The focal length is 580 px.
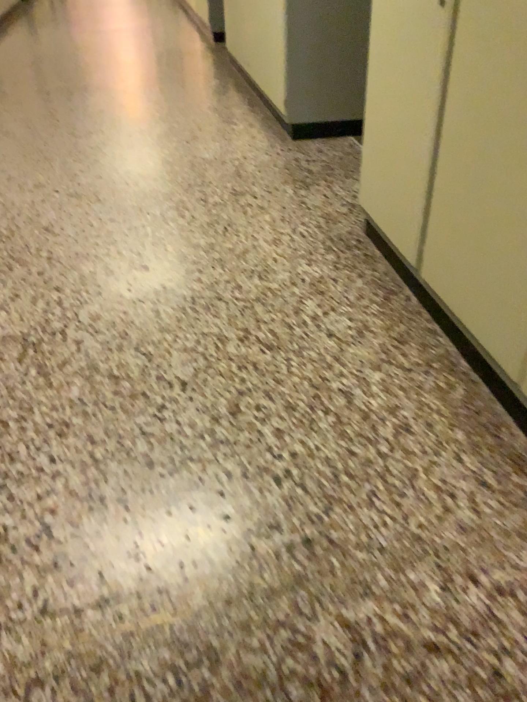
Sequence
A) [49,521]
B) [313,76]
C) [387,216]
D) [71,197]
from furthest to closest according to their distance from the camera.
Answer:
[313,76], [71,197], [387,216], [49,521]

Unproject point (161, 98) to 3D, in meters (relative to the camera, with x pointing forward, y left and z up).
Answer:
(4.84, 0.83, 2.03)

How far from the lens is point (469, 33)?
4.92ft

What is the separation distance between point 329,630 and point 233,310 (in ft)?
4.06

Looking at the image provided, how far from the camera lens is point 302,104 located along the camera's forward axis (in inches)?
140

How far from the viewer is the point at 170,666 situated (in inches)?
45.6

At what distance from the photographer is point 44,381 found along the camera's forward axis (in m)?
1.90

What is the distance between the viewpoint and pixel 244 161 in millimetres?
3447

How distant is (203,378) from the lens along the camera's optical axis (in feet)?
6.11

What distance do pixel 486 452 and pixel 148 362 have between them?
42.3 inches

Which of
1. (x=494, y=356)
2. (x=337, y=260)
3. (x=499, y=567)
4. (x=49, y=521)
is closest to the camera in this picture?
(x=499, y=567)

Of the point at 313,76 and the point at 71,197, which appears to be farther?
the point at 313,76

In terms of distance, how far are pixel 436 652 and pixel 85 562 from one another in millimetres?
787

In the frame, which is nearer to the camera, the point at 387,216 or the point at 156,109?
the point at 387,216

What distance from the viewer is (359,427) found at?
65.3 inches

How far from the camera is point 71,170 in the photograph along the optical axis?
352 centimetres

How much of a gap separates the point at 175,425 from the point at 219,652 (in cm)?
67

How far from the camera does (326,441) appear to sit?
1.62m

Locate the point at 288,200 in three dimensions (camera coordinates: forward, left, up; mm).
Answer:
(2955, -131, 725)

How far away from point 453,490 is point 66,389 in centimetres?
119

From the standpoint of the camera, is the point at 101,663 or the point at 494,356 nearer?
the point at 101,663

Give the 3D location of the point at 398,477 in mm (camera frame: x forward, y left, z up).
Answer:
(1512, -351, -346)

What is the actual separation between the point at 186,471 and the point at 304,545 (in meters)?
0.38
